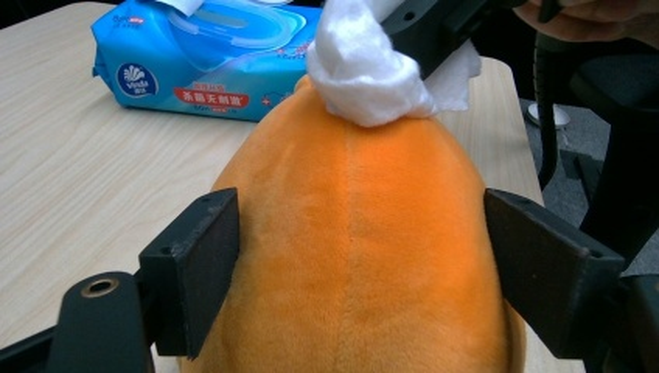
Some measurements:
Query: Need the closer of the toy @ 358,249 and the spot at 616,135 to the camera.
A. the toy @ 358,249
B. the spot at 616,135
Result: A
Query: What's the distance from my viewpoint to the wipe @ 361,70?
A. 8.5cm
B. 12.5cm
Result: A
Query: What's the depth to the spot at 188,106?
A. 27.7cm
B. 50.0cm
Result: A
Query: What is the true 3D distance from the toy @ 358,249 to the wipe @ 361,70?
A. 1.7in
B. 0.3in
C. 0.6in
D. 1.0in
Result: A
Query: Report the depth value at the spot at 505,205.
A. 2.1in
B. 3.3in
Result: B
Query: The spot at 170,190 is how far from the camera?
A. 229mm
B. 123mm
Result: A
